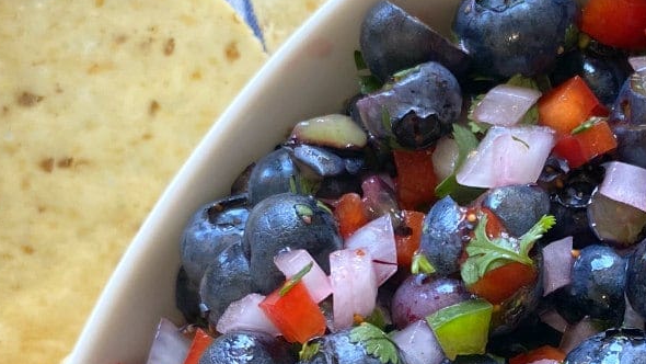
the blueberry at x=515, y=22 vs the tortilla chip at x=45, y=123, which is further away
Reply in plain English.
As for the blueberry at x=515, y=22 and the tortilla chip at x=45, y=123, the farther away is the tortilla chip.
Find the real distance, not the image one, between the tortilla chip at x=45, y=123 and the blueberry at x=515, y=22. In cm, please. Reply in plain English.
In the real scene, the tortilla chip at x=45, y=123 and the blueberry at x=515, y=22 are separated by 7.0 cm, point to point.
